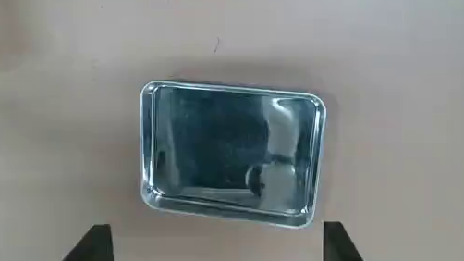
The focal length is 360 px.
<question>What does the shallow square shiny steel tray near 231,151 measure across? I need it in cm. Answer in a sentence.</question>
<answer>To fit around the shallow square shiny steel tray near 231,151, the fingers should spread 27.3cm.</answer>
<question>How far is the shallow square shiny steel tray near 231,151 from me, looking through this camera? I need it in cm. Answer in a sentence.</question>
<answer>In this image, the depth of the shallow square shiny steel tray near 231,151 is roughly 53.6cm.</answer>
